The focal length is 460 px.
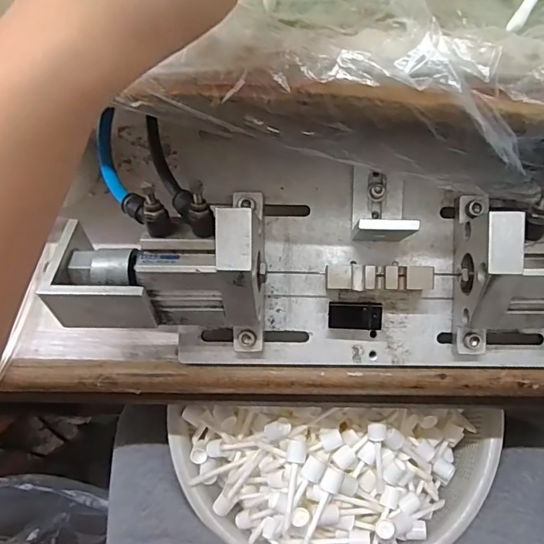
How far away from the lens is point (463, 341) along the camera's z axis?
302 mm

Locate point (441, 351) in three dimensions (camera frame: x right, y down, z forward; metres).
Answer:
(0.124, 0.058, 0.318)

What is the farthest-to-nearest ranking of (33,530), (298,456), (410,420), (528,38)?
(33,530)
(410,420)
(298,456)
(528,38)

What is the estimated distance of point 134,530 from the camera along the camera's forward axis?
1.515 feet

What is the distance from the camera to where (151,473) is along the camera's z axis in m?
0.497

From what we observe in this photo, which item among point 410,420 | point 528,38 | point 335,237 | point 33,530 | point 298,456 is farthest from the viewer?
point 33,530

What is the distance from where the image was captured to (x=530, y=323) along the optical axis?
0.907ft

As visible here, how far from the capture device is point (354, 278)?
29.8cm

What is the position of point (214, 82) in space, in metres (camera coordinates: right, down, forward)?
(-0.027, -0.093, 0.240)

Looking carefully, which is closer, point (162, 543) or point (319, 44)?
point (319, 44)

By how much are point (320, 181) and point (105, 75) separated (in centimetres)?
18.9

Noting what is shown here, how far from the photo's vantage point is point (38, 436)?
3.231ft

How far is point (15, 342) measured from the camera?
364 millimetres

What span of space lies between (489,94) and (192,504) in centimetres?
44.4

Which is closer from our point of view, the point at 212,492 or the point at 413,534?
the point at 413,534

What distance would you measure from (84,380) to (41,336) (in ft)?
0.182

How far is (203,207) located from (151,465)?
0.357m

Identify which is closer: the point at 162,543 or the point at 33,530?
the point at 162,543

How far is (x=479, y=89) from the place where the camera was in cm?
22.2

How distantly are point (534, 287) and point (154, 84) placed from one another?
0.237 metres

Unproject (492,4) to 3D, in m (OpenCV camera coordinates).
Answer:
(0.127, -0.151, 0.261)

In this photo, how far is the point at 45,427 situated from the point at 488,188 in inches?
39.59

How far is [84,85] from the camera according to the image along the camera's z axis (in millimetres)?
161
